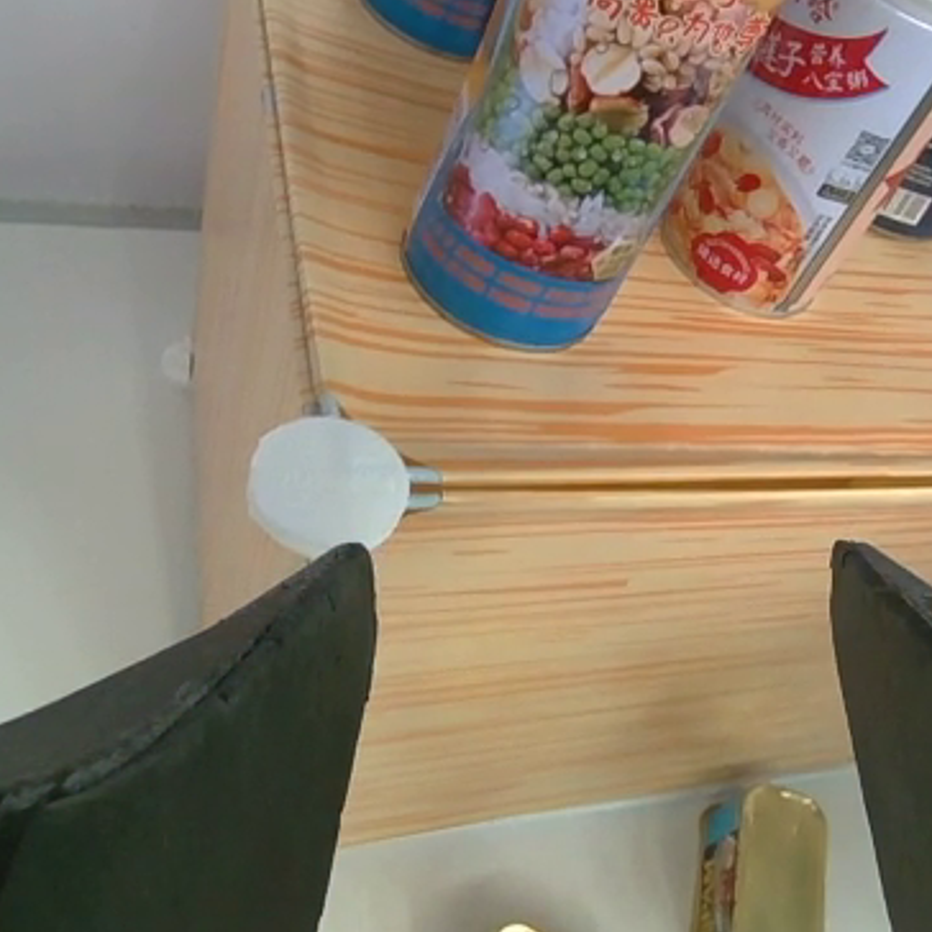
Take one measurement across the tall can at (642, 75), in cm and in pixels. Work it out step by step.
Real span ≈ 5.6 cm
Endpoints: (506, 7), (719, 114)
Apparent span = √((719 - 506)² + (114 - 7)²) = 238 px
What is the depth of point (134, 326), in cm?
62.0
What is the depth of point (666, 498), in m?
0.274
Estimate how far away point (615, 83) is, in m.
0.227
